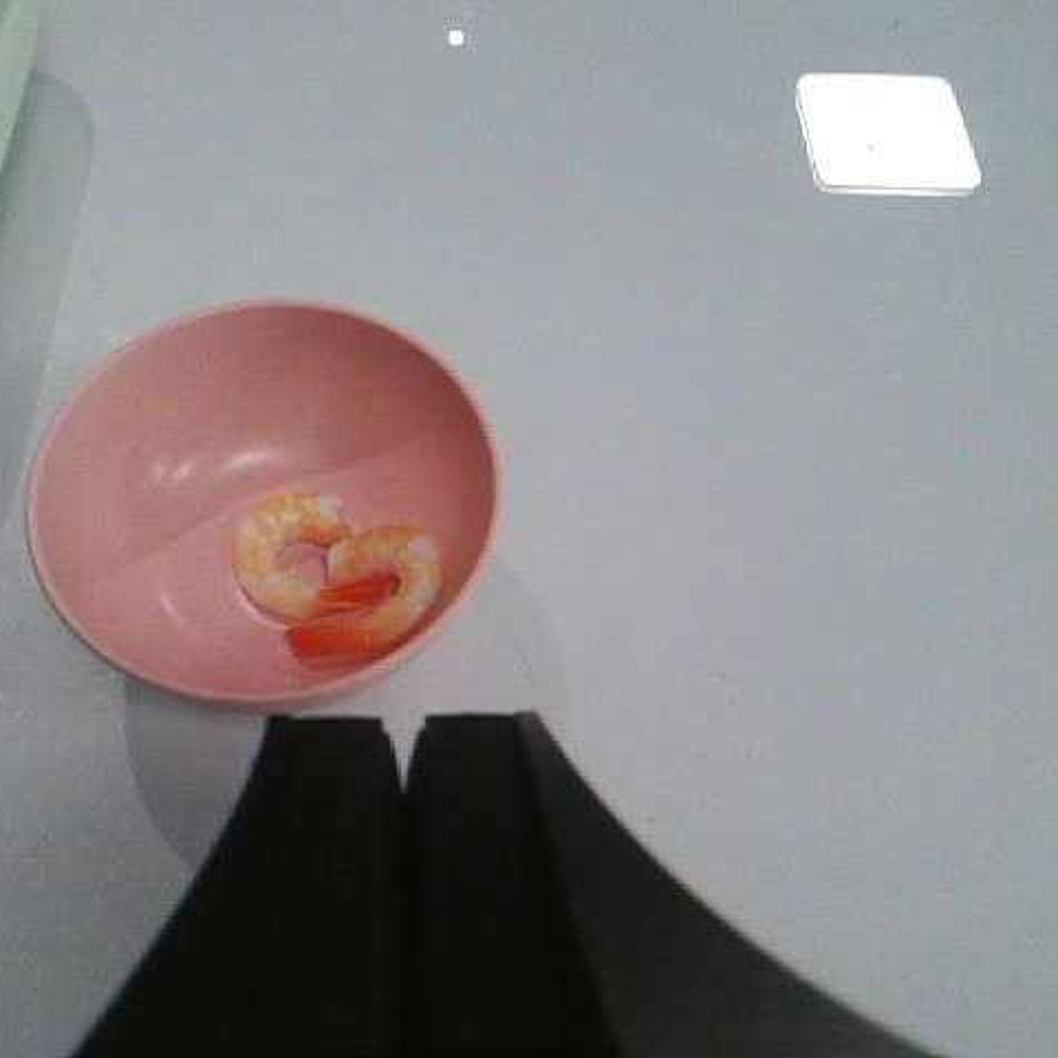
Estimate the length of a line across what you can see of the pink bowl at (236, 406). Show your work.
True size: about 13.3 cm
Edge pixels: (29, 505), (497, 505)
Size in pixels = 497 - 29 = 468 px
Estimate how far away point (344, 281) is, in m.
0.427
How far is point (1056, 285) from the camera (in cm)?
42.6
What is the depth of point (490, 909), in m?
0.085
